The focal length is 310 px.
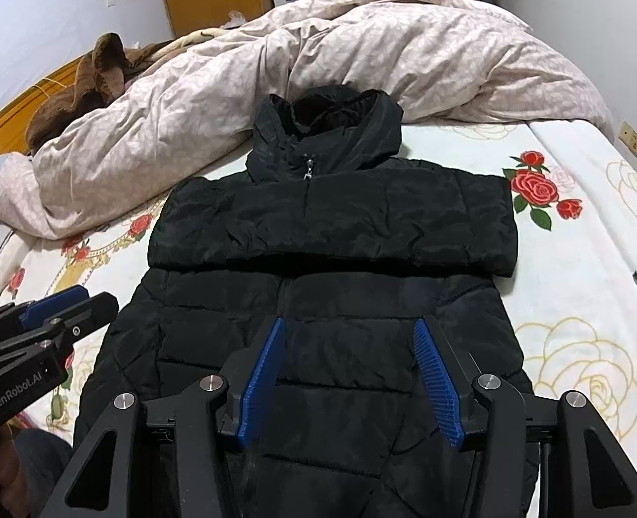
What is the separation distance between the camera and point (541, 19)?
3.641ft

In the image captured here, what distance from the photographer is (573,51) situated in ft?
3.062

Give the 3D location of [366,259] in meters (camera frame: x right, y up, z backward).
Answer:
(0.052, 0.000, -0.331)

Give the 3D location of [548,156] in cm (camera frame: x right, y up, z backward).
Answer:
(42.5, 18.9, -43.3)

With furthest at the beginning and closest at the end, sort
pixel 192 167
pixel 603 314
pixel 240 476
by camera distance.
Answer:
1. pixel 192 167
2. pixel 603 314
3. pixel 240 476

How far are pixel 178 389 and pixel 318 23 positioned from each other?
0.725 meters

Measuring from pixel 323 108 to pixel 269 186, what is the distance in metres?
0.267

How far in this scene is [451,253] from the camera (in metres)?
0.308

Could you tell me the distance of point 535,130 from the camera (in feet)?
1.595

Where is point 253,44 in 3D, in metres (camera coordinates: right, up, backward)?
(-0.155, 0.467, -0.548)

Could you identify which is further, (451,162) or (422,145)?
(422,145)

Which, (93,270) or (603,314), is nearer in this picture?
(603,314)

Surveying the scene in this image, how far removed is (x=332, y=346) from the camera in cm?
29.0

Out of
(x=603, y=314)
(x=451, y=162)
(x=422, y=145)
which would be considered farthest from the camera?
(x=422, y=145)

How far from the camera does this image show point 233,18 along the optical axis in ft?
5.099

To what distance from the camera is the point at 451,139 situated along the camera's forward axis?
0.543m

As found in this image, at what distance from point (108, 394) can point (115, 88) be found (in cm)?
81.2

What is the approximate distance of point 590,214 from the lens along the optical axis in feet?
1.094

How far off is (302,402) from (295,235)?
18.5 cm

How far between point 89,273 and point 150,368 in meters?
0.349

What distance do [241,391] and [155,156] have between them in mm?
612

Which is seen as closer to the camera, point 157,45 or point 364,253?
point 364,253

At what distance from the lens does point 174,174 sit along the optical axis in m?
0.595
